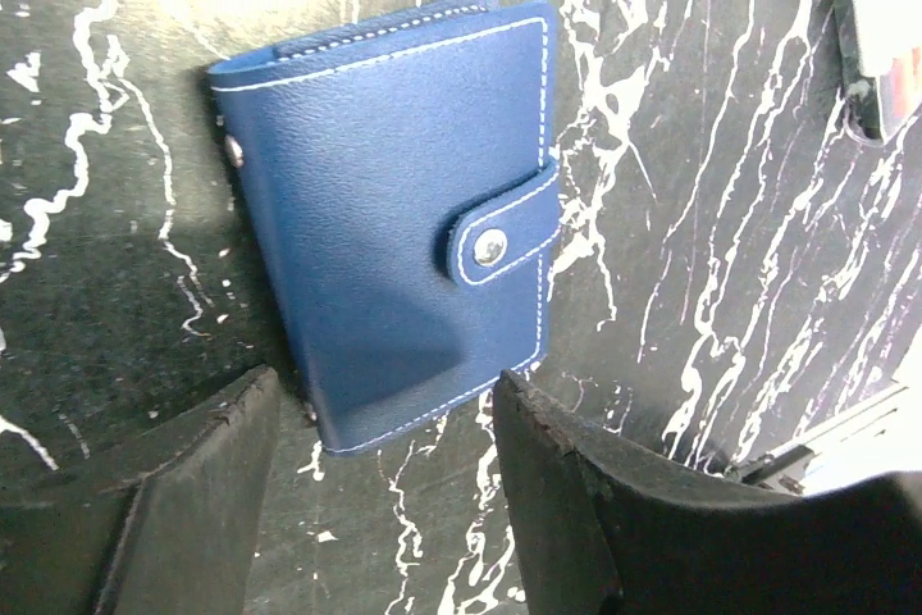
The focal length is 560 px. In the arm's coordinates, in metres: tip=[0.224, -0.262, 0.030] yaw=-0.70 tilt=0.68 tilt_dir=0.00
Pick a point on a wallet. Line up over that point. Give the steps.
Wallet: at (387, 112)
Spot straight below the gripper: (382, 378)
Gap right in the picture ≈ -0.002 m
Gap up in the picture ≈ 0.069 m
Picture right, in the arm's axes = (cos(yaw), sin(yaw)) = (cos(-0.70), sin(-0.70)) = (0.765, -0.644)
Picture up, in the arm's axes = (-sin(yaw), cos(yaw)) = (0.644, 0.765)
Move = gap right × picture right + gap up × picture up = -0.002 × (0.765, -0.644) + 0.069 × (0.644, 0.765) = (0.043, 0.054) m
New position = tip + move = (0.224, -0.262) + (0.043, 0.054) = (0.267, -0.208) m
Distance to move = √(0.043² + 0.054²) = 0.069 m
Lined up before moving (within 0.02 m)? 0.069 ≥ 0.02, so no
